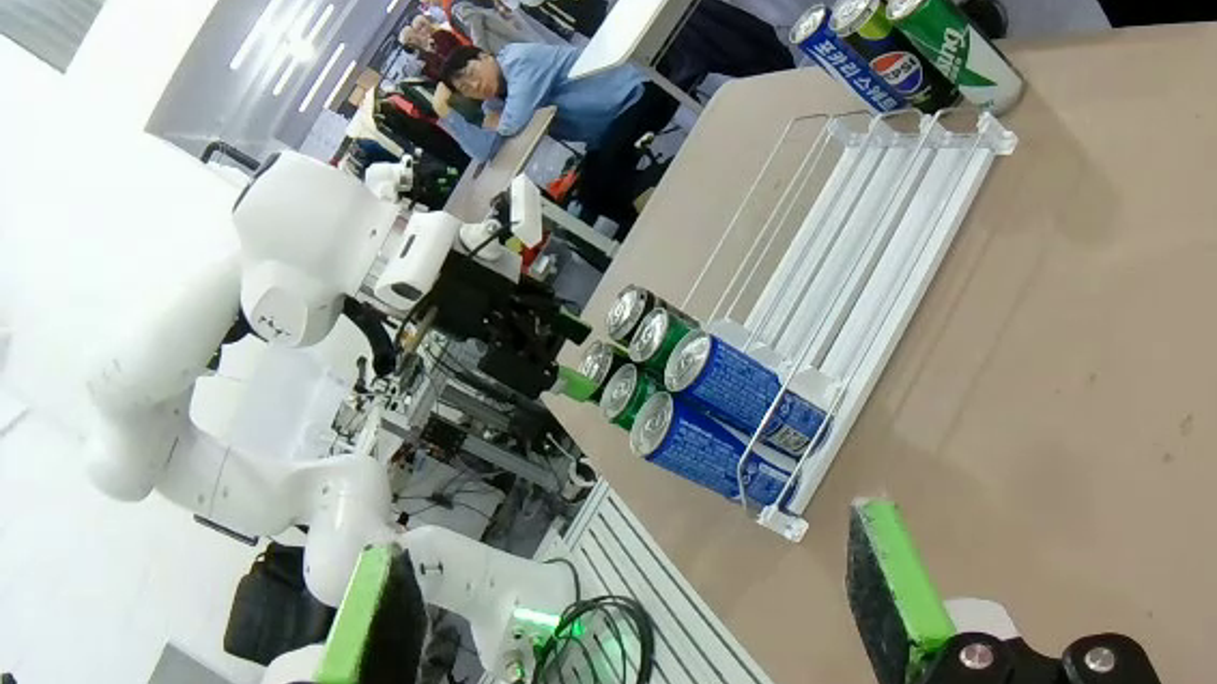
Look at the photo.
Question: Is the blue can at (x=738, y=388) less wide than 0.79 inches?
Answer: No.

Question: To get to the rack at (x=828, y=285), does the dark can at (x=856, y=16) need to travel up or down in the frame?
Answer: Down.

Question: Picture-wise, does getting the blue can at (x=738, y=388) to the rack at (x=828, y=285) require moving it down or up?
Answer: Up.

